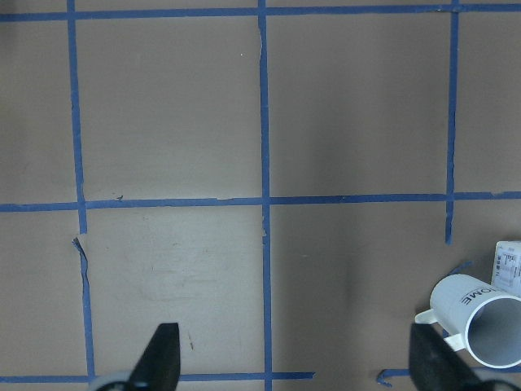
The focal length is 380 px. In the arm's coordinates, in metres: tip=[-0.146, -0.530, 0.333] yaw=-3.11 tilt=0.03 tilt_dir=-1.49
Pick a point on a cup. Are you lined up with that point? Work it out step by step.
Cup: at (489, 334)
Where the gripper would land: (272, 221)
Gap right in the picture ≈ 0.266 m
Gap up in the picture ≈ -0.139 m
Picture right, in the arm's axes = (cos(yaw), sin(yaw)) = (cos(-3.11), sin(-3.11)) = (-1.000, -0.032)
Picture up, in the arm's axes = (-sin(yaw), cos(yaw)) = (0.032, -1.000)
Move = gap right · picture right + gap up · picture up = 0.266 · (-1.000, -0.032) + (-0.139) · (0.032, -1.000) = (-0.270, 0.130) m
Target = tip + move = (-0.146, -0.530) + (-0.270, 0.130) = (-0.416, -0.400) m
Length of the move = √((-0.270)² + 0.130²) = 0.300 m
Lined up (within 0.02 m)? 0.300 ≥ 0.02, so no
